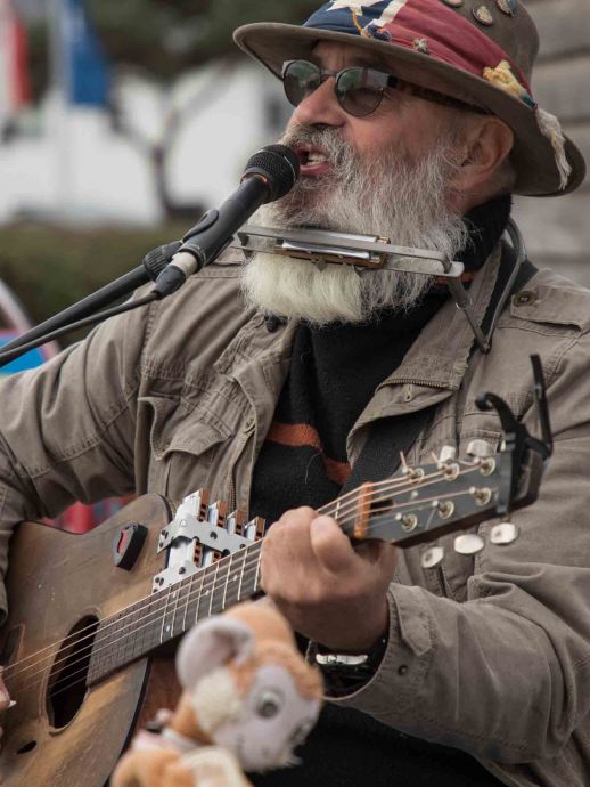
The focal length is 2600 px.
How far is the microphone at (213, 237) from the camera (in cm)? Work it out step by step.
Edges: (153, 291), (293, 151)
Actual size parallel to the image plane ≈ 33.5 cm
Size in the image = √((293 - 153)² + (291 - 151)²) = 198 px
Distance = focal length · actual size / size in the image = 2600 · 33.5 / 198 = 439.9 cm
